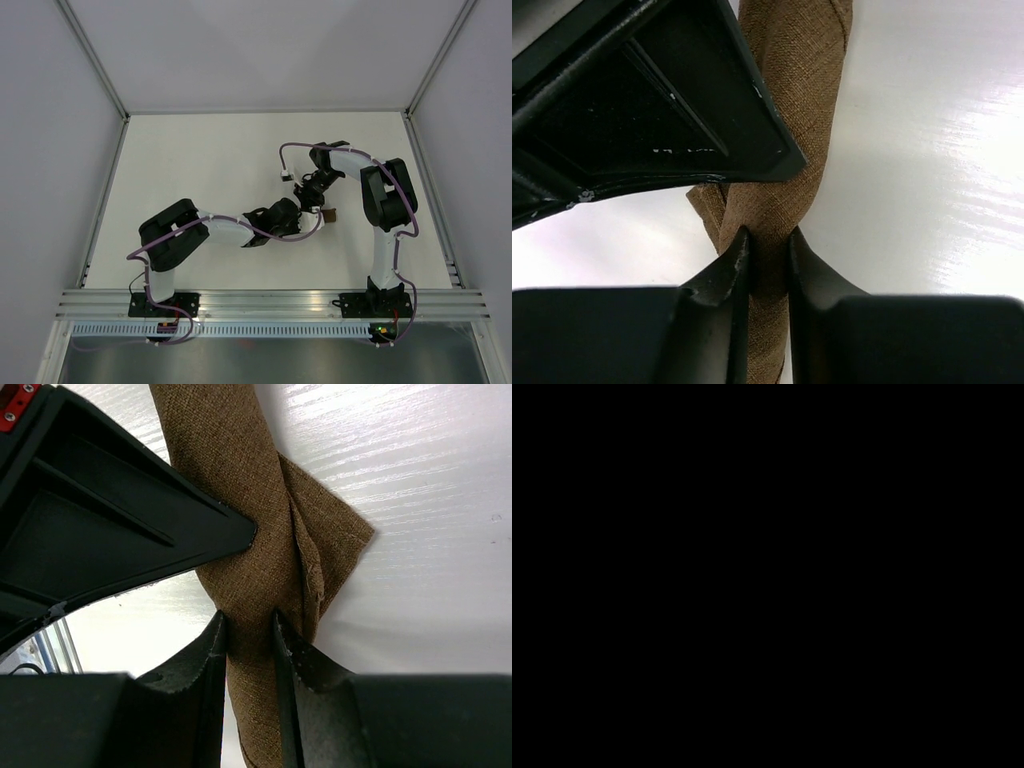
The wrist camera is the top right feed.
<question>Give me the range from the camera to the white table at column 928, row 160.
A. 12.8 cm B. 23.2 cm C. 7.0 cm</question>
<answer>A</answer>
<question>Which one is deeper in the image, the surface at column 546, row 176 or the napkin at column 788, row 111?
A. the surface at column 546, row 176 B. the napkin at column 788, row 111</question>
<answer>B</answer>
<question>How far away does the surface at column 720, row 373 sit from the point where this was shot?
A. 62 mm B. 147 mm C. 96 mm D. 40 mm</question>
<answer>A</answer>
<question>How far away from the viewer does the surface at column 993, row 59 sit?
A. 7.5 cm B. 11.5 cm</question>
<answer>B</answer>
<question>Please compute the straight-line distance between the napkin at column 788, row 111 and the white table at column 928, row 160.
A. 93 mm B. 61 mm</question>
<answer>B</answer>
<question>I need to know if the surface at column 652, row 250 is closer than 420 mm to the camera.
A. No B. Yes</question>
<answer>B</answer>
